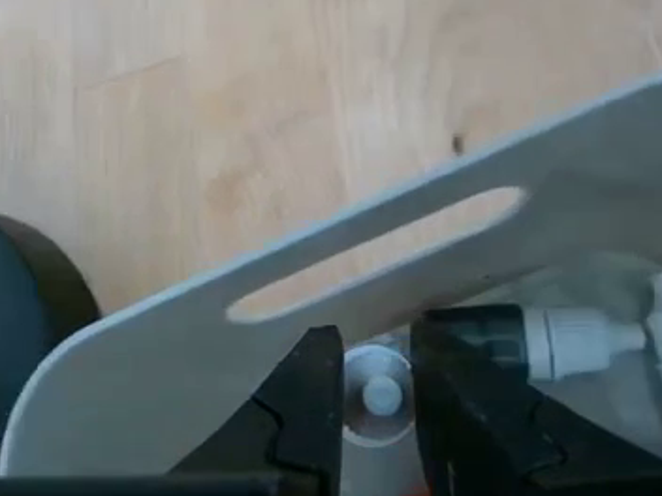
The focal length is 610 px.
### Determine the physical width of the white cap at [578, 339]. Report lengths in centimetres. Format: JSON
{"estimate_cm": 1.4}

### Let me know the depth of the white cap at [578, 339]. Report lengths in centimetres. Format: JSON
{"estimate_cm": 13.4}

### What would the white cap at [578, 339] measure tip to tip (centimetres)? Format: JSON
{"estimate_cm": 2.6}

